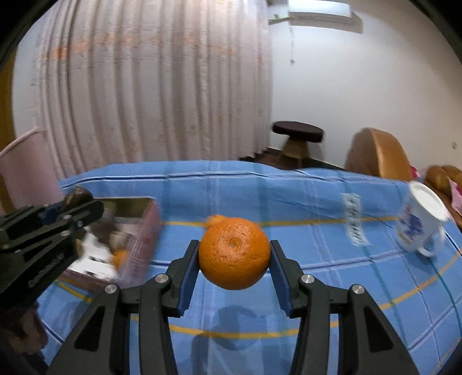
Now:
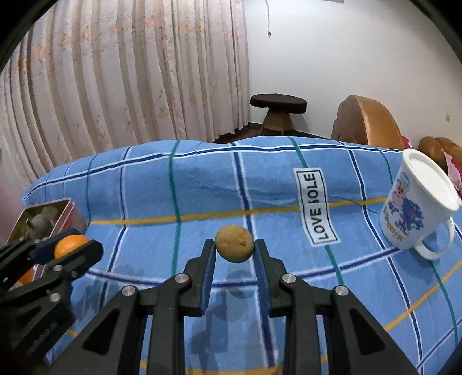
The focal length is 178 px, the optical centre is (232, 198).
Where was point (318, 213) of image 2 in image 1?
[357, 225]
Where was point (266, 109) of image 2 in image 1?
[286, 136]
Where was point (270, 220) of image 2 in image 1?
[326, 227]
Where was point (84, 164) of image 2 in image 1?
[158, 168]
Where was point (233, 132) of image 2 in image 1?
[253, 156]
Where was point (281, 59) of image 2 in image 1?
[302, 87]
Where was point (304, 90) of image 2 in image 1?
[322, 119]
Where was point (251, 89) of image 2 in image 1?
[272, 115]
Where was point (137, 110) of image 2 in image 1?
[169, 124]
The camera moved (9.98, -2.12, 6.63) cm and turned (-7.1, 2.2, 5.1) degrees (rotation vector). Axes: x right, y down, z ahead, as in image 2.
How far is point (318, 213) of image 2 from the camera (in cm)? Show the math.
Match in image 1: (357, 225)
Lens distortion: too large to triangulate
Depth: about 18.7 cm
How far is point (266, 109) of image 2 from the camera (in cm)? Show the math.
Match in image 1: (286, 136)
Lens distortion: too large to triangulate
Depth: about 210.1 cm
